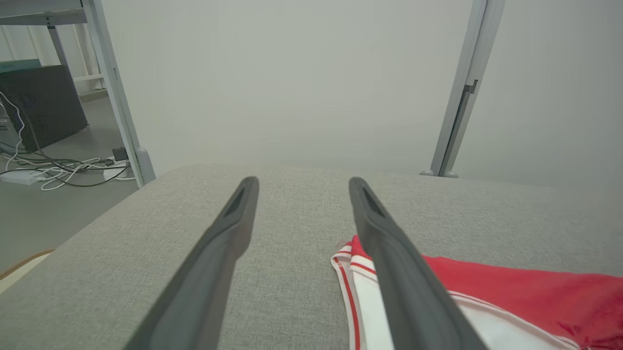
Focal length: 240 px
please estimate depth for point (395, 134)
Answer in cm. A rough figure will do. 70
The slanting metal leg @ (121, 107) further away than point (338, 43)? yes
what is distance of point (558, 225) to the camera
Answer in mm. 293
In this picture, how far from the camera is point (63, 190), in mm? 1086
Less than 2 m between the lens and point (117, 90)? yes
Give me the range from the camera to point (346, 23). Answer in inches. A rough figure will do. 23
